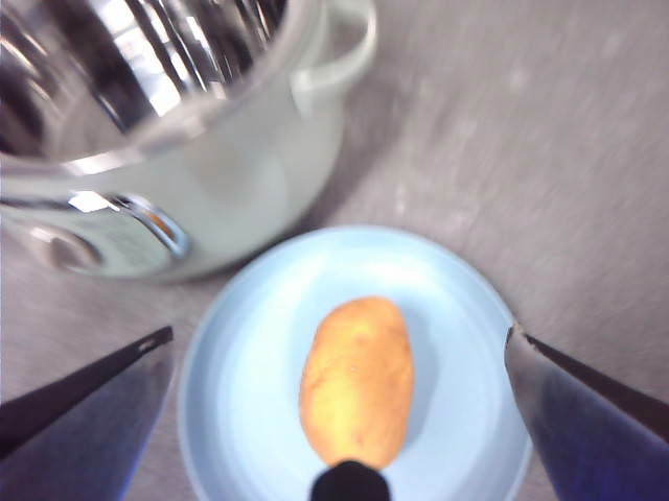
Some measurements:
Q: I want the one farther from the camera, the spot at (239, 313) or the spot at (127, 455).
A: The spot at (239, 313)
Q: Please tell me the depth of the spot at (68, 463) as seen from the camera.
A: 7.6 cm
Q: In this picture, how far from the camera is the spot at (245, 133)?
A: 24.3 cm
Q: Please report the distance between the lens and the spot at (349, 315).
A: 25.2 cm
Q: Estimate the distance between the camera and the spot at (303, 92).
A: 25.3 cm
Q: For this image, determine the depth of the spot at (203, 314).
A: 32.5 cm
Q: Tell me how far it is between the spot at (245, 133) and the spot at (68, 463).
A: 19.2 cm
